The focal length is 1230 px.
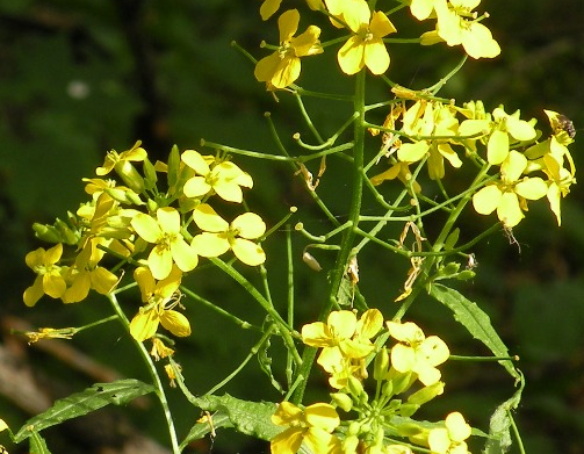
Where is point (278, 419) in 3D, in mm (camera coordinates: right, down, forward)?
(-10, 139, 884)

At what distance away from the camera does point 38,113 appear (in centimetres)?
374

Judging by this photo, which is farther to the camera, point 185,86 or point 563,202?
point 563,202

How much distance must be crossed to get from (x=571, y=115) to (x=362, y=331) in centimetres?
424

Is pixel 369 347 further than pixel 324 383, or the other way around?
pixel 324 383

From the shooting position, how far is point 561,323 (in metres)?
4.15

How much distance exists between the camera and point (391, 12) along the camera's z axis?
41.2 inches

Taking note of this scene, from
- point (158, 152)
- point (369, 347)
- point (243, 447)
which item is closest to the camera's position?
point (369, 347)

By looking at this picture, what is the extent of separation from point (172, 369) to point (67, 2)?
3705 mm

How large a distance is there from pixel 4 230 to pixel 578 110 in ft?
8.41

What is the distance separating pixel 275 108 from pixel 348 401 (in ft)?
8.91

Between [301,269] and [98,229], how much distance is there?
1933mm

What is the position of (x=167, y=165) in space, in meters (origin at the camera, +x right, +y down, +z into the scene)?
(-0.11, -0.05, 1.09)

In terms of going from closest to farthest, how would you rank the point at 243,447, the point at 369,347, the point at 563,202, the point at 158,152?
1. the point at 369,347
2. the point at 243,447
3. the point at 158,152
4. the point at 563,202

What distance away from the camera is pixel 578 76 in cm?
620

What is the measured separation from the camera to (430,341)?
3.12 feet

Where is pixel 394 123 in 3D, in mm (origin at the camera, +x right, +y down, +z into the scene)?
(93, -94, 1129)

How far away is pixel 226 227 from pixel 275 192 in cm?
230

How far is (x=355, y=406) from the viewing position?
95cm

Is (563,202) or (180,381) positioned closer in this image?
(180,381)

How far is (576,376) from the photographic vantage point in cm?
378

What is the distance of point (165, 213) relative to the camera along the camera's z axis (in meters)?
1.01

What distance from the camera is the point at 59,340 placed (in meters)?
2.66
